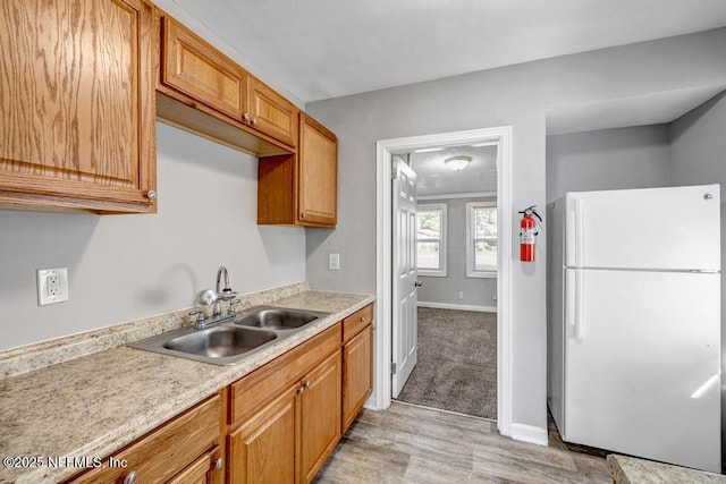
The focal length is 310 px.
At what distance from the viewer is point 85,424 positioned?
742 millimetres

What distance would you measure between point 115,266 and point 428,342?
3611mm

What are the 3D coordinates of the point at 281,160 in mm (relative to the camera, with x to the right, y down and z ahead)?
(-540, -544, 2061)

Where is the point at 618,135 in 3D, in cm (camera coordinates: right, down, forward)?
(207, -86, 251)

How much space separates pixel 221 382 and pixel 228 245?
104cm

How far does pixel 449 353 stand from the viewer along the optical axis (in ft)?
12.2

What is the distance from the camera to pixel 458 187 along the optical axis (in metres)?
5.60

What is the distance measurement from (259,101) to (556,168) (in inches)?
95.8

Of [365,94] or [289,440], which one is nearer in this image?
[289,440]

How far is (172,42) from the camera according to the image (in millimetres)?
1216

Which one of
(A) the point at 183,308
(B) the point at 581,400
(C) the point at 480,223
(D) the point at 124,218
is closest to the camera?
(D) the point at 124,218

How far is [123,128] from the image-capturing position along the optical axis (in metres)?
1.04

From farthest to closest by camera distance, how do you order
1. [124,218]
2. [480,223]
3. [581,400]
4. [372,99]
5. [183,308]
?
1. [480,223]
2. [372,99]
3. [581,400]
4. [183,308]
5. [124,218]

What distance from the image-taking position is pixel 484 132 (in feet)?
7.05

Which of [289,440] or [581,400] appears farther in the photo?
[581,400]

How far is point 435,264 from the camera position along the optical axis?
6.37 meters

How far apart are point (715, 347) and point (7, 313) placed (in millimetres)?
3213

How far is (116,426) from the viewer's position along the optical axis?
2.40 ft

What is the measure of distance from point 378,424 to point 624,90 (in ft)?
9.04

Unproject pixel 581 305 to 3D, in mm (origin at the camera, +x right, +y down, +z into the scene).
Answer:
(1342, 390, 1903)

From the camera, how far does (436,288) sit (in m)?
6.32

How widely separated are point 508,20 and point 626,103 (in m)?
1.01

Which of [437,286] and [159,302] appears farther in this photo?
[437,286]
